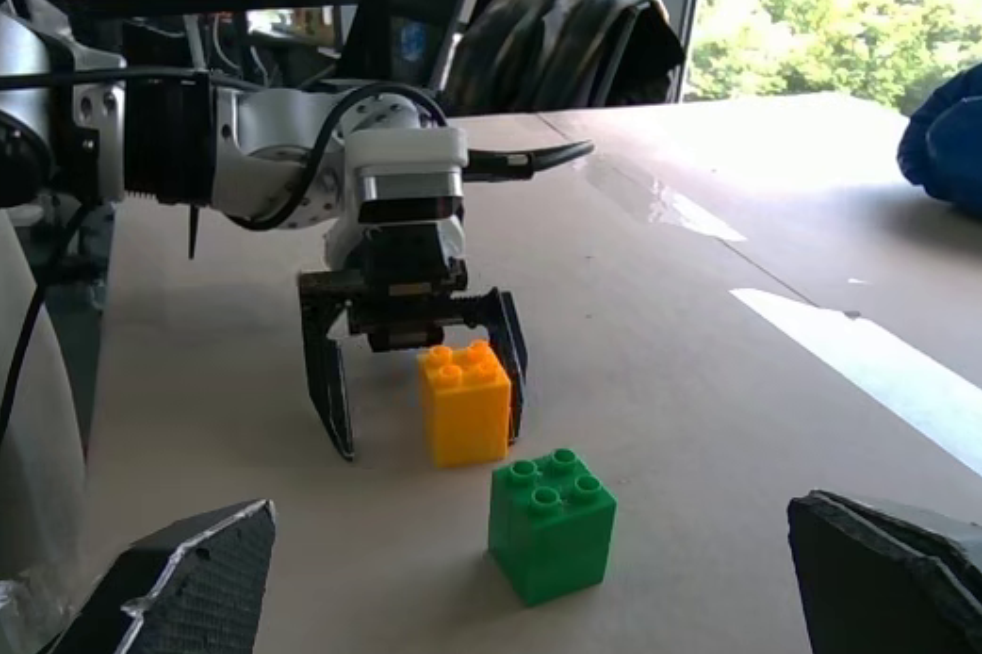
the small yellow plastic block at [464, 381] span across (m) ... 0.033
the small yellow plastic block at [464, 381] long side (m) ... 0.047
closest between the small green studded plastic block at [551, 507] and the small yellow plastic block at [464, 381] ... small green studded plastic block
